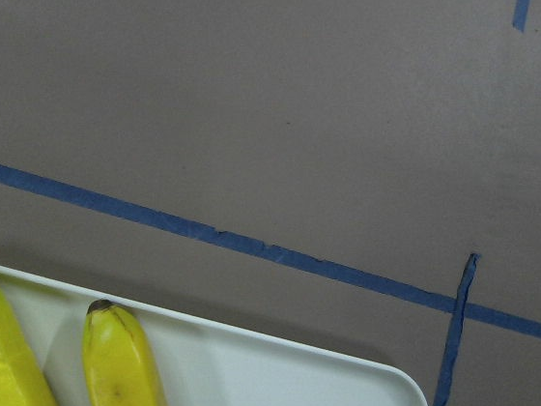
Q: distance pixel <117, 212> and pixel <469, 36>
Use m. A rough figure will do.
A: 0.26 meters
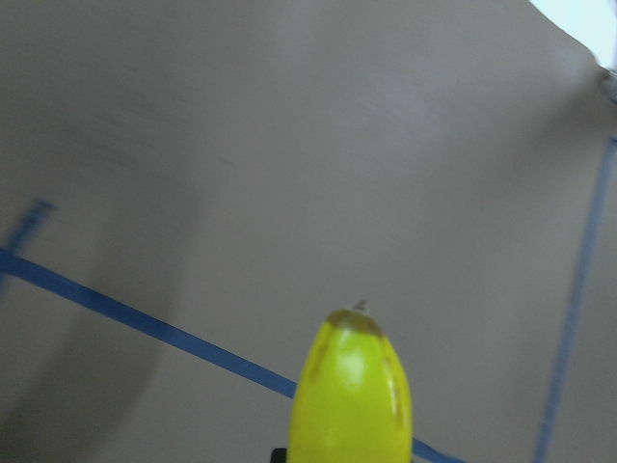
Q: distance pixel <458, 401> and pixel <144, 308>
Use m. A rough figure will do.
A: 0.23 meters
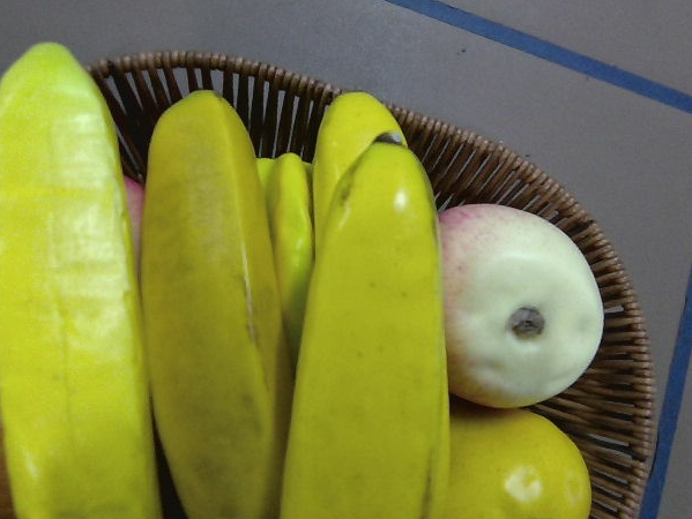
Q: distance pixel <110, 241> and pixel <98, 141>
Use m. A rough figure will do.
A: 0.03 meters
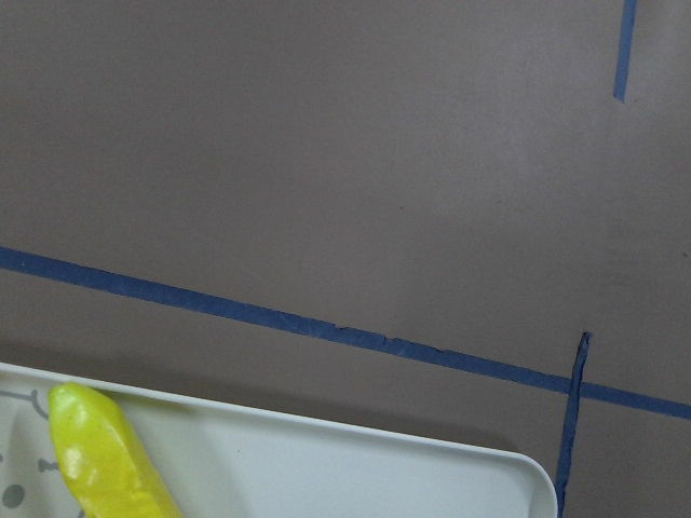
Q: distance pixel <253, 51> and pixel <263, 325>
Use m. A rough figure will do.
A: 0.15 meters
